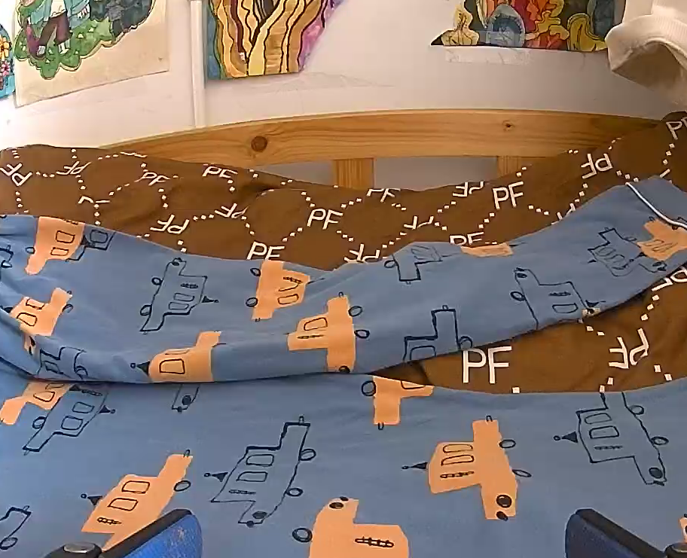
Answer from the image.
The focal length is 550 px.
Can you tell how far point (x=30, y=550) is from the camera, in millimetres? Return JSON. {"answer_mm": 234}
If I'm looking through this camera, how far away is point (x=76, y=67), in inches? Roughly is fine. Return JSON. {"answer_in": 28}
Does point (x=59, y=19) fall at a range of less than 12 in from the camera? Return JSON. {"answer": false}
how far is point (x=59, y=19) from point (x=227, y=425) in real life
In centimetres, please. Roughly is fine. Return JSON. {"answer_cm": 71}
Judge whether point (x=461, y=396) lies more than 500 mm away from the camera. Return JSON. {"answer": false}
